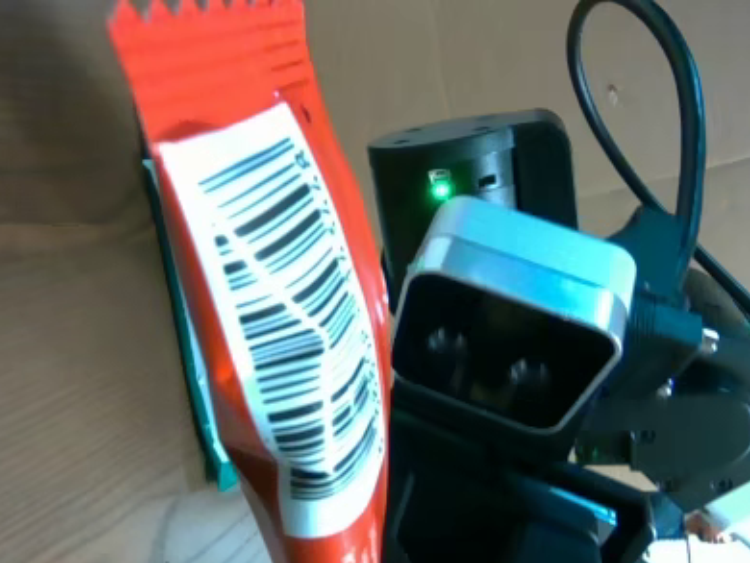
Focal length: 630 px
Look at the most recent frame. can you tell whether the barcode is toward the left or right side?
left
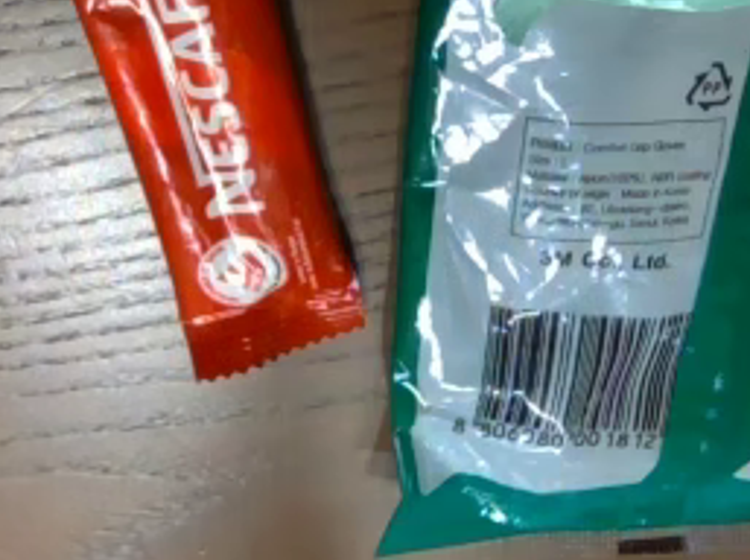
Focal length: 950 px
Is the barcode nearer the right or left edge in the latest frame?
right
